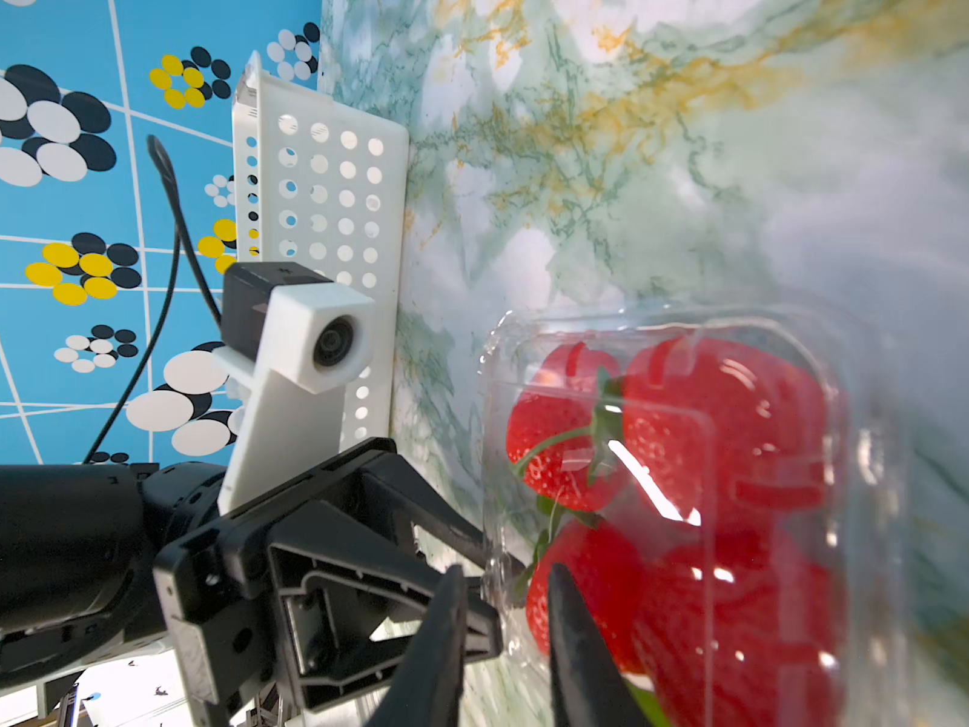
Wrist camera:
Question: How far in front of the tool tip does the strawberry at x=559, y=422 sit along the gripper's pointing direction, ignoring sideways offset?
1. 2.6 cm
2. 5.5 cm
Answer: 1. 2.6 cm

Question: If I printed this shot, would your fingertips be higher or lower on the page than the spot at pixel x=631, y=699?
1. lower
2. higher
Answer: 2. higher

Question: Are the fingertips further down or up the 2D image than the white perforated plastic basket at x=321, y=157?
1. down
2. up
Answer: 1. down

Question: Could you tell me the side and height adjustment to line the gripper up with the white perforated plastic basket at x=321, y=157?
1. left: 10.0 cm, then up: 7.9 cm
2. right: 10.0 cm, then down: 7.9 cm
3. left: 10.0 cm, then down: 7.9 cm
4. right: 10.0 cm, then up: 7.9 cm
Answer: 1. left: 10.0 cm, then up: 7.9 cm

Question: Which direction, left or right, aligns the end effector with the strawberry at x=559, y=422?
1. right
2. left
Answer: 1. right

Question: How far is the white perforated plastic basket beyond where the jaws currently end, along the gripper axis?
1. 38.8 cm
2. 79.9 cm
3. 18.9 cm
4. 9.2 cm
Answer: 3. 18.9 cm

